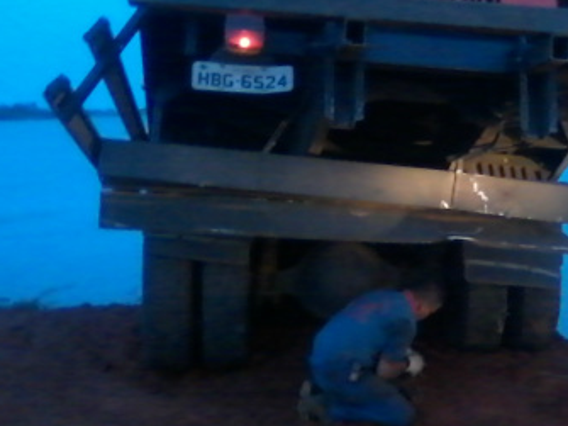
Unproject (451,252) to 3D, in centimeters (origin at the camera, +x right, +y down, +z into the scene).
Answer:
(104, 24, 687)

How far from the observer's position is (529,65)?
5435 millimetres

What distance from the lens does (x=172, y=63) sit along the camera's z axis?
21.3 feet

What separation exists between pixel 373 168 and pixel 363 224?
0.31 meters

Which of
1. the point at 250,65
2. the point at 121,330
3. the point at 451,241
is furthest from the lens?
the point at 121,330

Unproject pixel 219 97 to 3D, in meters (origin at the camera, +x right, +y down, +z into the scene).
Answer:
(-0.38, -0.69, 6.69)

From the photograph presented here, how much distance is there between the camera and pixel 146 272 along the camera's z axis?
20.9ft

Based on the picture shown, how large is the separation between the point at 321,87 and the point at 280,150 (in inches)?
44.5

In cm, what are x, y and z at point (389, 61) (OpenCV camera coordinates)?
(52, -74, 546)

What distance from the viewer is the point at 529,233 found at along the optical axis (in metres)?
6.18

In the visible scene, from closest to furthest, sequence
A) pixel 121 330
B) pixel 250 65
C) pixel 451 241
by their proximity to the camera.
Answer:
pixel 250 65, pixel 451 241, pixel 121 330

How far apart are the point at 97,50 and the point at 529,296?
3050 mm

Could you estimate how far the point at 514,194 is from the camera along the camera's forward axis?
5993mm

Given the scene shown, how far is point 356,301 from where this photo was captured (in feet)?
19.1

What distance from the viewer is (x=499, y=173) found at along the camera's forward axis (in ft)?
23.0

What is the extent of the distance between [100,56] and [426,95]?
182cm

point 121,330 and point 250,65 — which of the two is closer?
point 250,65

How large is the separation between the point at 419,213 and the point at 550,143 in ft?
5.00

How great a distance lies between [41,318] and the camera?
28.0 ft

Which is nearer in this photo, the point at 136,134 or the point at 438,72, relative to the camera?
the point at 438,72

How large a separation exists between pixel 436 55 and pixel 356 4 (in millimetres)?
598

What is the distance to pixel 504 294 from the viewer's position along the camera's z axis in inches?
269

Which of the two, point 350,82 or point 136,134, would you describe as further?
point 136,134
